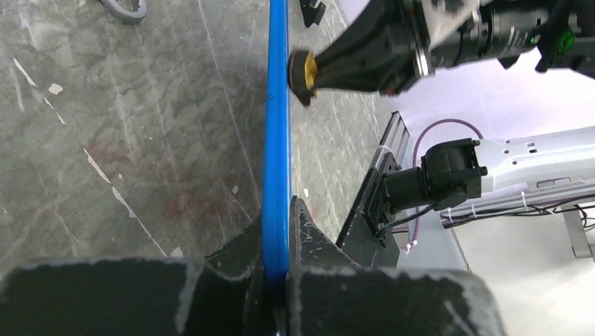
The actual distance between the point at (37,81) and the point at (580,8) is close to 371 mm.
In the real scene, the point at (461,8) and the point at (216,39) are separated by 219 mm, point to point.
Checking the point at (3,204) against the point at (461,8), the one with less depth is the point at (3,204).
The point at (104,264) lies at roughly 35 mm from the camera.
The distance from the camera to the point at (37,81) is 185 mm.
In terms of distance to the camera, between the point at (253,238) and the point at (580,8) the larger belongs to the point at (580,8).
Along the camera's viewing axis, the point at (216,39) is 318 mm out.
